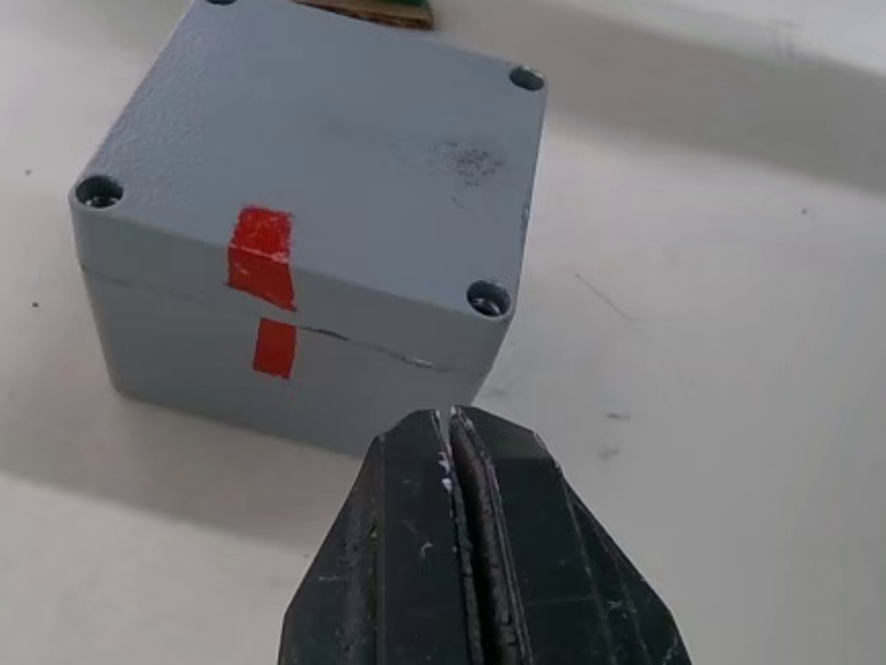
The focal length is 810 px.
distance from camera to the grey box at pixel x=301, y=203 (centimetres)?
The range from the camera to the grey box at pixel x=301, y=203 is 13.8 centimetres.
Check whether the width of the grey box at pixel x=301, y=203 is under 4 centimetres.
No
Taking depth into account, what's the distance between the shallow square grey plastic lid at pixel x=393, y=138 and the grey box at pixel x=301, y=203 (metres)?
The segment joining the shallow square grey plastic lid at pixel x=393, y=138 and the grey box at pixel x=301, y=203 has a length of 0.026 metres.
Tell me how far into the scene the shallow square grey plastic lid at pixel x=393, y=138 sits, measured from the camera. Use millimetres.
Seen from the camera, the shallow square grey plastic lid at pixel x=393, y=138 lies at a depth of 151 millimetres.
